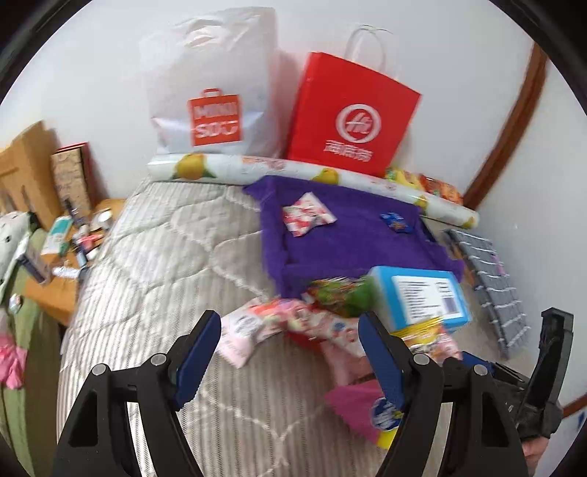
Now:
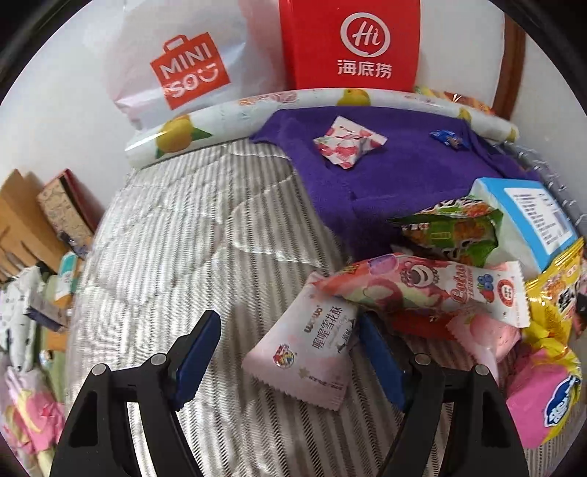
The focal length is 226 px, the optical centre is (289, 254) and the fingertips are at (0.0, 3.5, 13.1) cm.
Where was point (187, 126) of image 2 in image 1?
[201, 165]
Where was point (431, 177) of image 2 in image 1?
[360, 253]
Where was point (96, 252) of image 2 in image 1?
[112, 240]
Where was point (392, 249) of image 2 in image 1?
[302, 296]
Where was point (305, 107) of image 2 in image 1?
[287, 176]
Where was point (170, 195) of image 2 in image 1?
[175, 217]
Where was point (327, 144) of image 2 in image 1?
[290, 214]
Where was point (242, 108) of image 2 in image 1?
[244, 165]
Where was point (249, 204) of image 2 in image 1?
[229, 244]
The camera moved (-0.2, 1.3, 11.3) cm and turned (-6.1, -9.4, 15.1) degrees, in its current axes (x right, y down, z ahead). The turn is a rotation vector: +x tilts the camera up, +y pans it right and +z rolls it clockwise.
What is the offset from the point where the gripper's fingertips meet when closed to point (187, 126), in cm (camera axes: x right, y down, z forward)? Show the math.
In image 1: (201, 165)
Lens distortion: too large to triangulate
Estimated depth ≈ 23.3 cm
Right of the camera ≈ -13.0 cm
Down from the camera ≈ -16.4 cm
Offset = (right, down, depth) − fingertips = (-13.0, -16.4, 23.3) − (0.0, 3.5, 13.1) = (-13.0, -19.9, 10.2) cm
Would closing now pinch that exact spot? no
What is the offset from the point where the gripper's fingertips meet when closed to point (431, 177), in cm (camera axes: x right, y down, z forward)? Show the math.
In image 1: (360, 253)
Lens distortion: too large to triangulate
Estimated depth ≈ 20.0 cm
Right of the camera ≈ 15.5 cm
Down from the camera ≈ -8.4 cm
Offset = (right, down, depth) − fingertips = (15.5, -8.4, 20.0) − (0.0, 3.5, 13.1) = (15.5, -11.9, 6.9) cm
Would closing now pinch that exact spot? no
